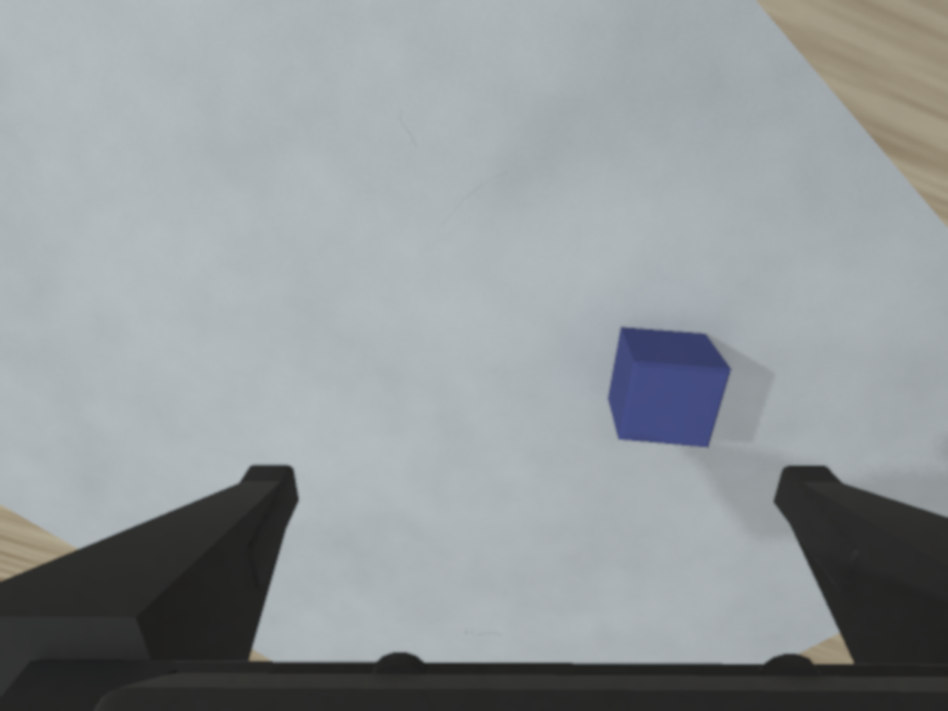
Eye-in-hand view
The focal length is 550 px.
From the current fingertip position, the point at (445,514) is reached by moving 0.026 metres to the left, 0.116 metres down and 0.126 metres forward.
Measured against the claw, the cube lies right.
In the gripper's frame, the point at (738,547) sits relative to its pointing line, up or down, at 0.125 metres down.
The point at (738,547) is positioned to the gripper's right.
